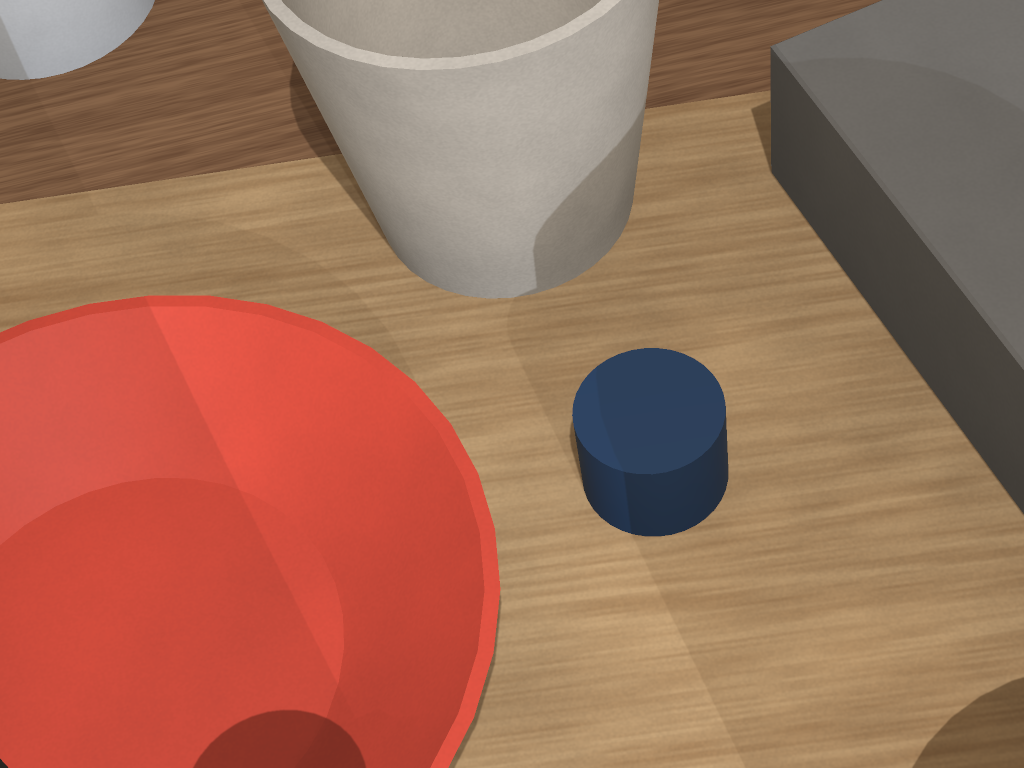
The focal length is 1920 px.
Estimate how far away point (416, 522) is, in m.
0.381
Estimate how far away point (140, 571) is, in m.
0.395
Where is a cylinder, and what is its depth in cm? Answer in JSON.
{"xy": [652, 441], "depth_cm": 37.6}
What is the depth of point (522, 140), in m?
0.378
